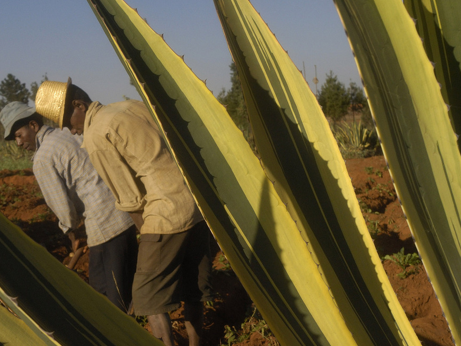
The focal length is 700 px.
- Depth reading at the man wearing straw hat @ (144, 201), in m?
- 3.30 m
- Determine the physical width of the cargo shorts @ (173, 270). Report lengths in m.
- 0.45 m
- How long is the beige long-sleeve shirt @ (139, 166) in actual size, in m?
- 0.71 m
